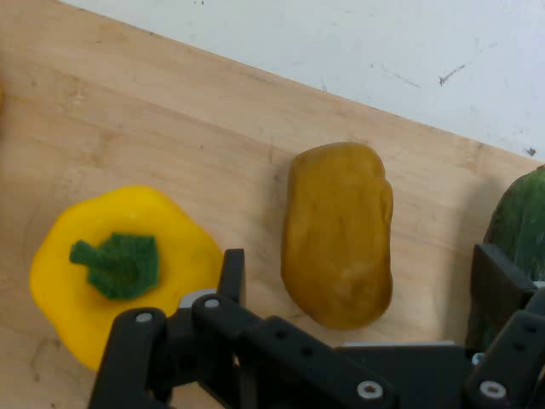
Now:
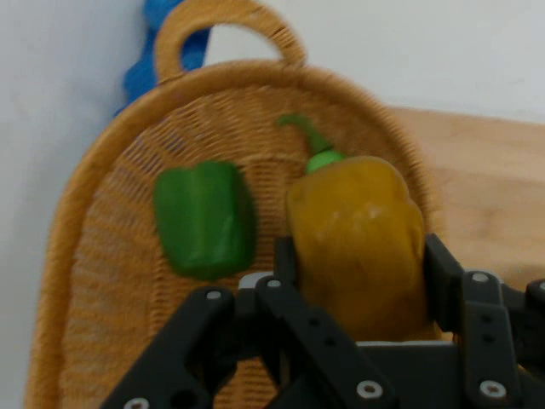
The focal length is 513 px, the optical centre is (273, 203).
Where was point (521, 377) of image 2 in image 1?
on the gripper
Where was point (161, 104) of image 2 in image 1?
out of view
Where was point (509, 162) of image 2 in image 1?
[150, 83]
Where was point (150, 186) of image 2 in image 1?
out of view
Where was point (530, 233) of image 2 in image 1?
[146, 165]
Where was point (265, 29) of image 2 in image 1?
out of view
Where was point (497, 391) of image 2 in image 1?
on the gripper
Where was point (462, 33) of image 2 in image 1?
out of view
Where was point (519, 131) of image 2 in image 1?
[171, 52]
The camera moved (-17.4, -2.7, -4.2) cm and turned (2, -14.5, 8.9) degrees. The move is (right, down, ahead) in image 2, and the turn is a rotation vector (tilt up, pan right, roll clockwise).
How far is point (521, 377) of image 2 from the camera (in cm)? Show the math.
Match in image 1: it moves with the camera, so can't triangulate
Estimated depth ≈ 10.2 cm
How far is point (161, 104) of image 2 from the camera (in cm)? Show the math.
Match in image 1: out of view, so can't triangulate
Estimated depth ≈ 37.5 cm
